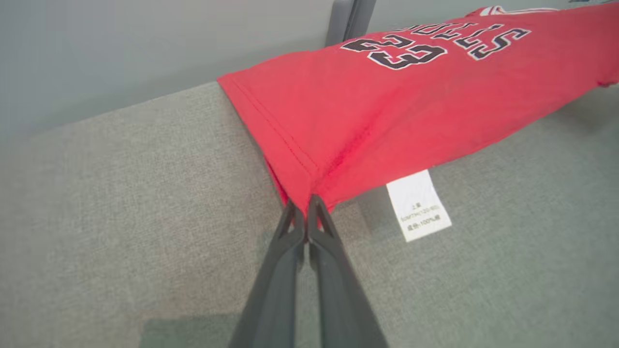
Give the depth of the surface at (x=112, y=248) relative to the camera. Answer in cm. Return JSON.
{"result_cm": 16}
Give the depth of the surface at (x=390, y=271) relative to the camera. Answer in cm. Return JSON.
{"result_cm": 17}
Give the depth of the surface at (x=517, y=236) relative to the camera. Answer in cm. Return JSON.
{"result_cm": 19}
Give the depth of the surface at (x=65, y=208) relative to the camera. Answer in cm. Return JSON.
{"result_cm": 17}
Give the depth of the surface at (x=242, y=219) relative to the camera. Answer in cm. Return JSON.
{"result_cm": 17}
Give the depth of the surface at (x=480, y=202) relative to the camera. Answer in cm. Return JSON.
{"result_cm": 20}
